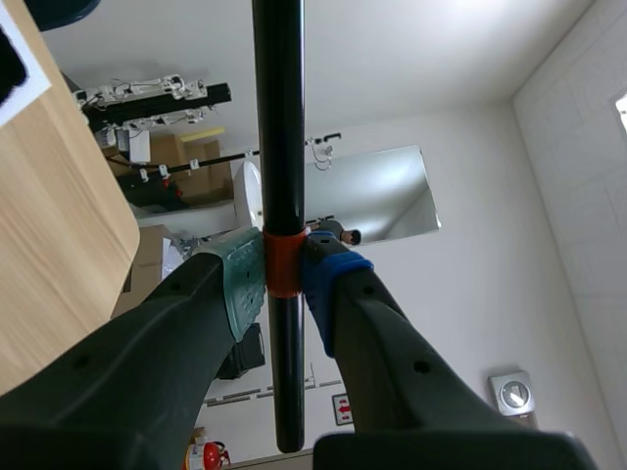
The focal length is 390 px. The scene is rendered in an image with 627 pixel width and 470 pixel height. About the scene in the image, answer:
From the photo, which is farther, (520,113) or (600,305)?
(520,113)

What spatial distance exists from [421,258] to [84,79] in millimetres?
2177

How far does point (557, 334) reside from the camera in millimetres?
2518

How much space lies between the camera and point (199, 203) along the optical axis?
8.230 feet

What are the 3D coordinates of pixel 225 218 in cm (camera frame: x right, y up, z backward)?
(-56.9, 8.4, -233.3)

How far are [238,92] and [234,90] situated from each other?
0.099 feet

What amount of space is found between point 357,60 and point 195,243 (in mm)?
1387

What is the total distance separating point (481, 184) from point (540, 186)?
0.397 meters

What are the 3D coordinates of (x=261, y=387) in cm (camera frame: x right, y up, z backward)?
(-37.2, -98.3, -242.6)

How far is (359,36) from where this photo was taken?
1846 millimetres

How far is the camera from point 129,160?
6.547ft

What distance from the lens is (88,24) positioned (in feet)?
4.895

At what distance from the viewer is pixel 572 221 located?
237.7 cm

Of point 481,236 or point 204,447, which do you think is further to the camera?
point 481,236

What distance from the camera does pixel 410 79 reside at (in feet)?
7.503

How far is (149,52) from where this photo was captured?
5.533ft

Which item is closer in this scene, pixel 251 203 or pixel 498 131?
pixel 251 203
